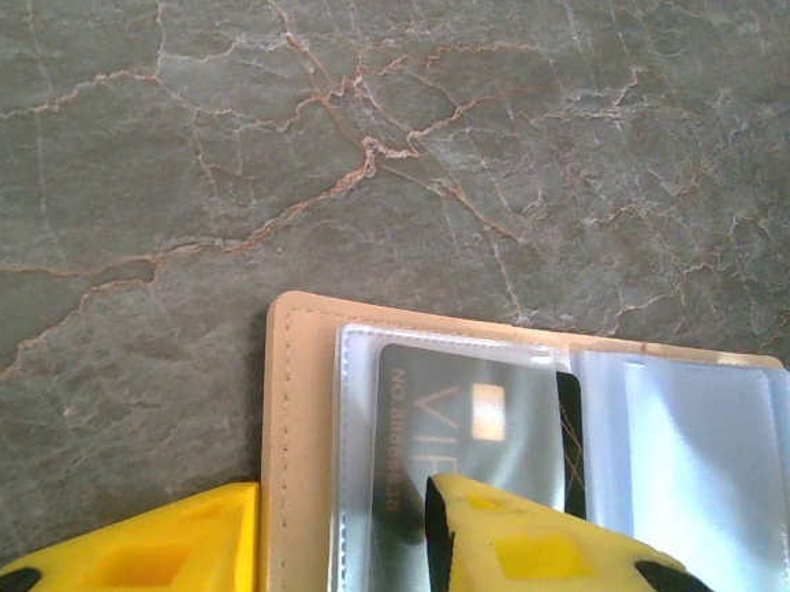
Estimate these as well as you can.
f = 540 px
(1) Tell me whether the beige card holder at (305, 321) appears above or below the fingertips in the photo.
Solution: above
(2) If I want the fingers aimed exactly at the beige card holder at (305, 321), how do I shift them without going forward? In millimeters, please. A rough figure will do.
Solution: left by 9 millimetres, up by 26 millimetres
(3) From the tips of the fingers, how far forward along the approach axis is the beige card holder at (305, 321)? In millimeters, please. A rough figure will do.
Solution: 18 millimetres
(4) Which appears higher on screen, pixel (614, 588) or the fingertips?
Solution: the fingertips
